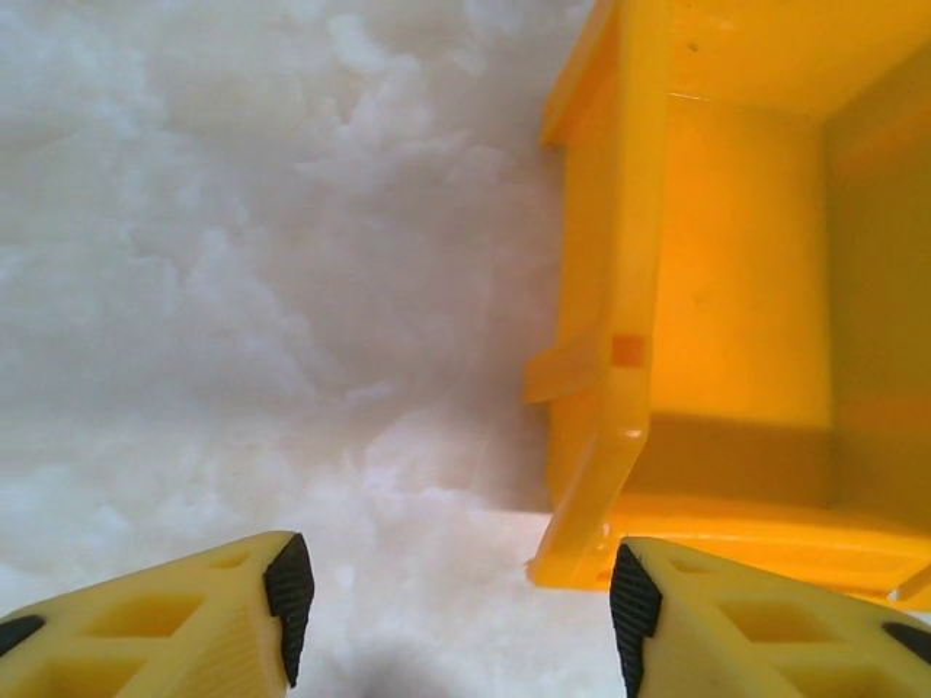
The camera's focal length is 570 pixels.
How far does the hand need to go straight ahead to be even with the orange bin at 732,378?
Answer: The remaining forward travel before the fingers are even with the orange bin at 732,378 is 102 mm.
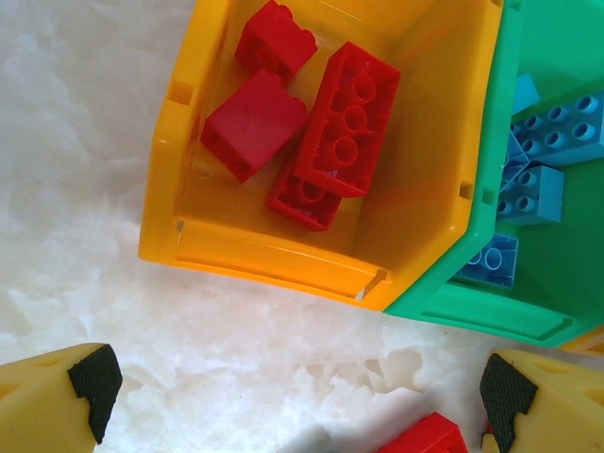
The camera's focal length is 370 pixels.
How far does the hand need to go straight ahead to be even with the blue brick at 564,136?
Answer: The remaining forward travel before the fingers are even with the blue brick at 564,136 is 149 mm.
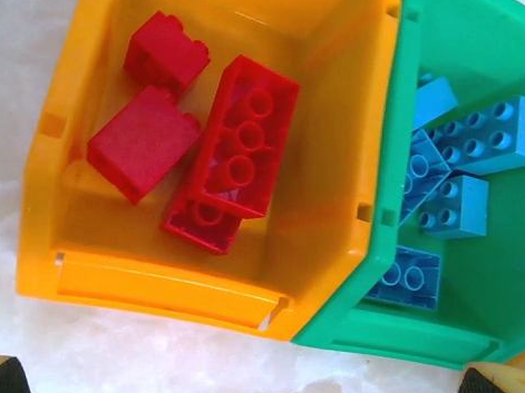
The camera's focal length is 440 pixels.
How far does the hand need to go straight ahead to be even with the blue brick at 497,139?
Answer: The remaining forward travel before the fingers are even with the blue brick at 497,139 is 155 mm.
